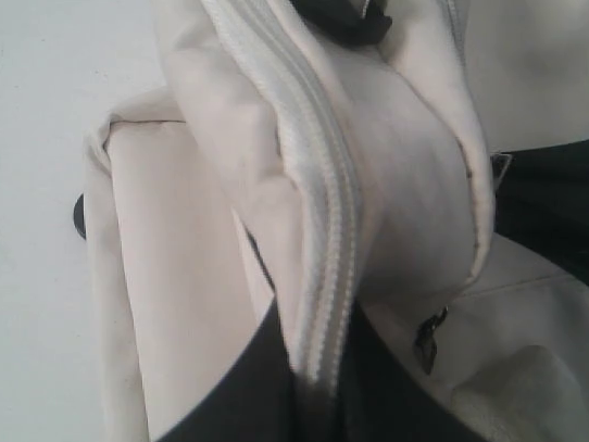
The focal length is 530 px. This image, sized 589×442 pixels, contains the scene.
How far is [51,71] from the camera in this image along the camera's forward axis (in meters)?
0.29

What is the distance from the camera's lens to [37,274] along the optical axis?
0.783 ft

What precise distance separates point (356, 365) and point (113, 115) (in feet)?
0.69

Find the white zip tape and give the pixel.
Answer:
(308, 172)

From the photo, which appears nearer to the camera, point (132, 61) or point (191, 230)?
point (191, 230)

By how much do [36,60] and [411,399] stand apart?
0.29m

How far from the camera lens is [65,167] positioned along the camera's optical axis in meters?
0.27

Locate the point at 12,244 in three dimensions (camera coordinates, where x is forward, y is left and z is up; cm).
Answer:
(24.1, 12.4, -1.0)

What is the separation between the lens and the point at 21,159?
0.861 ft

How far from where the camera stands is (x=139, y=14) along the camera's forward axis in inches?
13.30

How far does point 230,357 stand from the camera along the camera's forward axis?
0.720ft

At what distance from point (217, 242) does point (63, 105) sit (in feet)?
0.39

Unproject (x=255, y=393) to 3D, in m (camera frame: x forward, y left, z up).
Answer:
(0.080, 0.006, -0.025)

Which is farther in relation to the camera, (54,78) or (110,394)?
(54,78)

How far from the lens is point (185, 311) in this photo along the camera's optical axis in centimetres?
22.4

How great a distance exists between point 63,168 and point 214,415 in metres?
0.23

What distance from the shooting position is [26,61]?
29.1cm

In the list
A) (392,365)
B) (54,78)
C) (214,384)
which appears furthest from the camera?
(54,78)
